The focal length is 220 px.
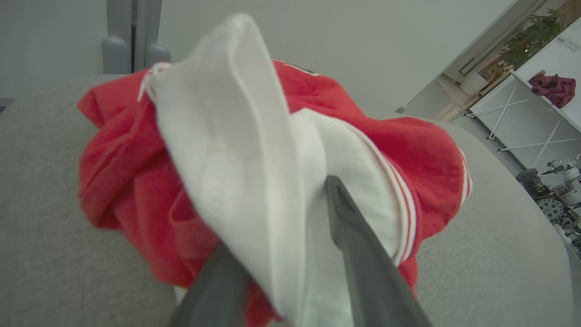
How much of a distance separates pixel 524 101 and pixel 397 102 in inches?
105.72

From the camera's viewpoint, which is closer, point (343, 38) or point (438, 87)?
point (343, 38)

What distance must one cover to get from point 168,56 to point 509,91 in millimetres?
3623

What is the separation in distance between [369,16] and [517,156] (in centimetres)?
295.8

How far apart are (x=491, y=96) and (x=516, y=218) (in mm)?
3339

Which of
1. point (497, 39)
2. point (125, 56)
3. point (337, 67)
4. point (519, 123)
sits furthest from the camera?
point (497, 39)

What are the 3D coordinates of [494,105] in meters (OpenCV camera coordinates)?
(2.531, -0.927, 2.652)

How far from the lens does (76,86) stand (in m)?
0.189

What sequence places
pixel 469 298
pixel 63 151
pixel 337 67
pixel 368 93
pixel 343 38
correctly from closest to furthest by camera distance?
pixel 63 151, pixel 469 298, pixel 343 38, pixel 337 67, pixel 368 93

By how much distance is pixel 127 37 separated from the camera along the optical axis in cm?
39.2

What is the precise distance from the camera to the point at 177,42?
0.440m

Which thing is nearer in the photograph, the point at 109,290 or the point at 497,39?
the point at 109,290

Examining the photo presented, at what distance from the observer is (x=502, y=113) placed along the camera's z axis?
254.7 cm

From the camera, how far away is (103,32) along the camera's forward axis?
38.0 centimetres

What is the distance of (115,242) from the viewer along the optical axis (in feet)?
0.395

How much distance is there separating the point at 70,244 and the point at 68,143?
0.078 metres

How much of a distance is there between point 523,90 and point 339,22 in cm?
320.4

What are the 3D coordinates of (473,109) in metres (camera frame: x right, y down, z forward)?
(2.416, -0.939, 2.852)

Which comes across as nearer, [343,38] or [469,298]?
[469,298]

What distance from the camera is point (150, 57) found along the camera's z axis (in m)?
0.434

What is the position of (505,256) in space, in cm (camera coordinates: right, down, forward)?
(27.2, 9.6, 26.8)

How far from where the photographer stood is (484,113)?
2742mm

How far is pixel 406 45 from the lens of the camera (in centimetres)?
67.2
